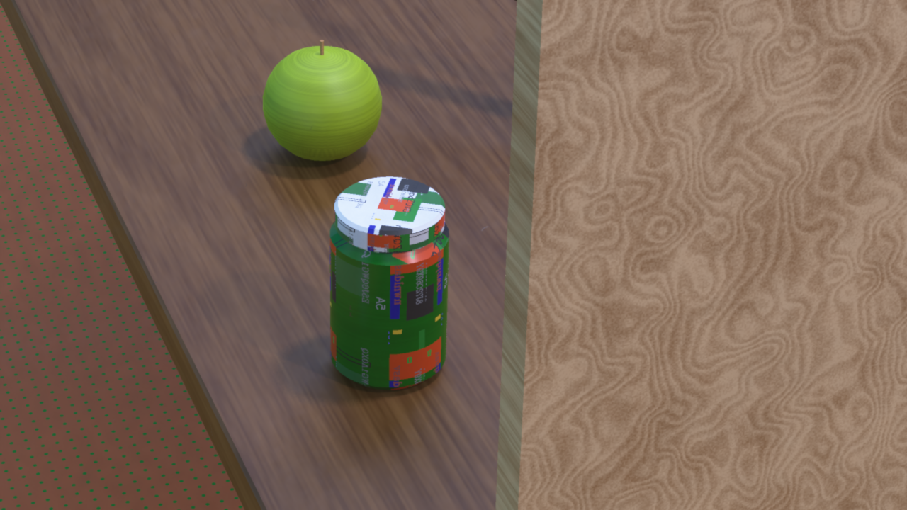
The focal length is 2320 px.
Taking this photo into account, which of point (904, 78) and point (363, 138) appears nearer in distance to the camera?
point (904, 78)

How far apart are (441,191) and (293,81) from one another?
12.2cm

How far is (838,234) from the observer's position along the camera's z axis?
0.81 m

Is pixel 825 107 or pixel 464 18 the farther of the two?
pixel 464 18

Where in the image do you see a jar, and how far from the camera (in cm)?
(389, 282), 130.4 cm

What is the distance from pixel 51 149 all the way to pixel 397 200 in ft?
5.26

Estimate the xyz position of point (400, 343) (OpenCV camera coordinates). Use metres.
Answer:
(-0.030, 0.051, 1.328)

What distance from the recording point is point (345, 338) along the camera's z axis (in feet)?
4.39

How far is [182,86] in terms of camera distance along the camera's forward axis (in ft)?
5.43

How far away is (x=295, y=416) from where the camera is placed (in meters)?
1.33

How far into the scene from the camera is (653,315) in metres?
0.80

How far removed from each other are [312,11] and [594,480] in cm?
98.2

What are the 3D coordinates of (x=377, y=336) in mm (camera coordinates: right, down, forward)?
(-43, 47, 1325)

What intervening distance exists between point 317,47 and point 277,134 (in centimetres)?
6.4

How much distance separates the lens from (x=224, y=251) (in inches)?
58.02

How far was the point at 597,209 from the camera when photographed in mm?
765

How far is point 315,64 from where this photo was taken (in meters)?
1.53

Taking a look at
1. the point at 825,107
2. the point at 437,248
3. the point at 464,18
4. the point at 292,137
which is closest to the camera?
the point at 825,107
